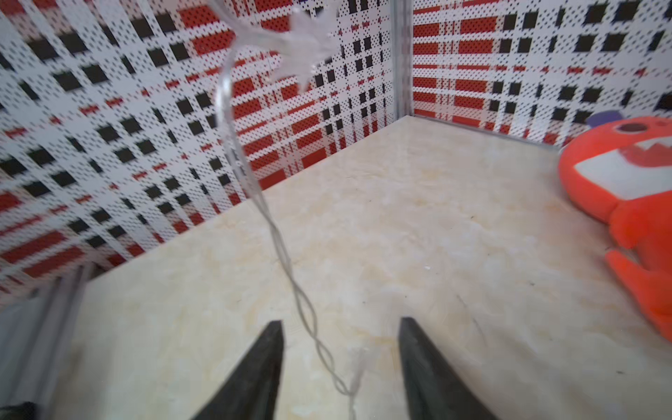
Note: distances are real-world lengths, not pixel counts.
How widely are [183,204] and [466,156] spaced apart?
0.537 metres

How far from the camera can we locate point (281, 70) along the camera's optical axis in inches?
18.00

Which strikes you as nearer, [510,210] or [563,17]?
[510,210]

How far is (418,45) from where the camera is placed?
1.826ft

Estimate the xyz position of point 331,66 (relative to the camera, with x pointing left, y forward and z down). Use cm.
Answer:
(1.4, 51.0, -28.3)

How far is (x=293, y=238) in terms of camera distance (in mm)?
355

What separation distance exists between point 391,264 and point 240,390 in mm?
243

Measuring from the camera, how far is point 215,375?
231 mm

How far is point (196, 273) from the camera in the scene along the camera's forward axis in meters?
0.338

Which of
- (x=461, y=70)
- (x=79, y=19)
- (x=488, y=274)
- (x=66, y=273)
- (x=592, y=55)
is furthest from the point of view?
(x=461, y=70)

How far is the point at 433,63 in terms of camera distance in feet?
1.801

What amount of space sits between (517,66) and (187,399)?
25.90 inches

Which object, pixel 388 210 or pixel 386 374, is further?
pixel 388 210

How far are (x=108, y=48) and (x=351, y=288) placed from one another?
43.9 cm

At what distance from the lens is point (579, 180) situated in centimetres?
25.7

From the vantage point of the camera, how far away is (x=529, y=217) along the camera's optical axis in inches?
11.95

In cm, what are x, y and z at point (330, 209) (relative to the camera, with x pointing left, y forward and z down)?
(1.3, 39.0, 0.5)
